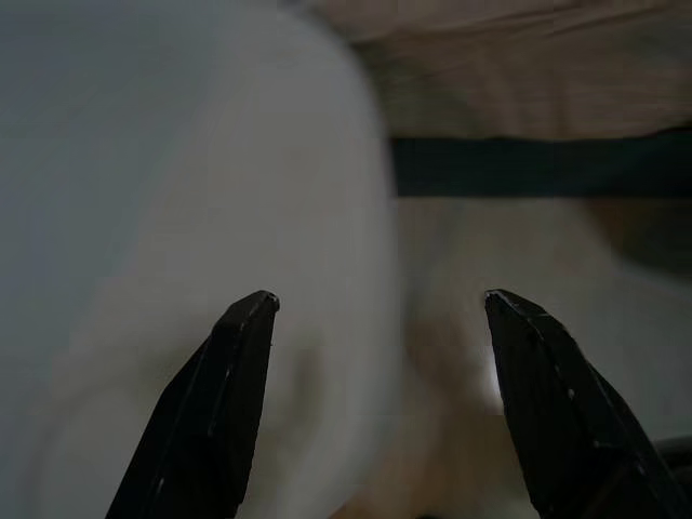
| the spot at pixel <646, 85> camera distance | 45.6 centimeters |
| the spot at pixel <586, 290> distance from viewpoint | 83.1 centimeters |
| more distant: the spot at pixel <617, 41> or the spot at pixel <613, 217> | the spot at pixel <613, 217> |
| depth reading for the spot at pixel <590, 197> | 85.0 centimeters |
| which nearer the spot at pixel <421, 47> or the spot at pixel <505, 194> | the spot at pixel <421, 47> |
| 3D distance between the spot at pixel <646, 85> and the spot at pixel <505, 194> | 39.6 centimeters |
